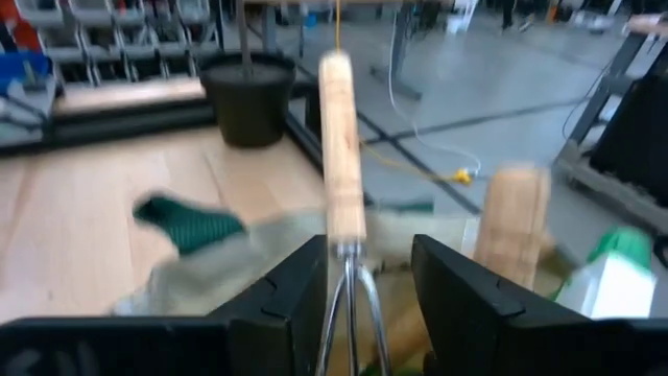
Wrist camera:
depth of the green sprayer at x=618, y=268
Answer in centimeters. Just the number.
9.7
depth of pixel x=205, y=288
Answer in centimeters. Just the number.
12.4
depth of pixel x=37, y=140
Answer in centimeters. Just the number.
38.9
